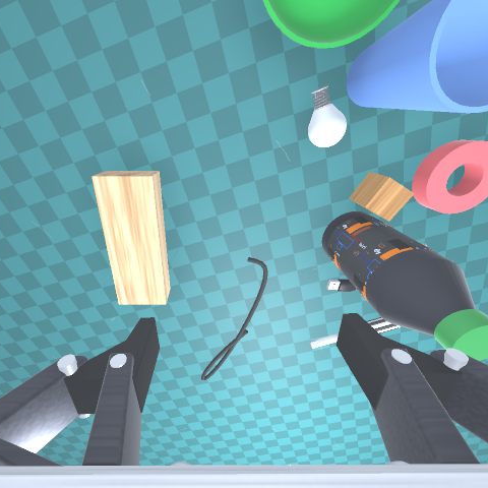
Is the bulb @ (x=325, y=121) within a radius of 0.4 m around the gripper fingertips?
Answer:
Yes.
What is the current distance between the fingertips and the cup @ (x=468, y=58) (m)?
Answer:
0.225
Need the left-right offset of the bottle @ (x=411, y=285) wrt the fingertips. (in m)
Answer:
right: 0.122
Would a 0.1 m advance of the TCP along its approach vector fall short of the cube @ (x=381, y=195)?
Answer:
Yes.
wrist view, fingers at the roll of tape @ (x=472, y=180), up or down?
Answer:
up
